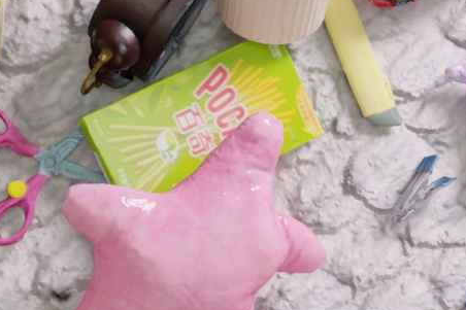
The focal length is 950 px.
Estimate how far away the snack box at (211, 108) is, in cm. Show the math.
Endpoints: (104, 170), (301, 80)
Physical span ~ 15.3 cm
Span in the image = sqrt((301 - 104)**2 + (170 - 80)**2) = 217 px
Distance from the camera = focal length * physical span / span in the image = 950 * 15.3 / 217 = 67.0 cm
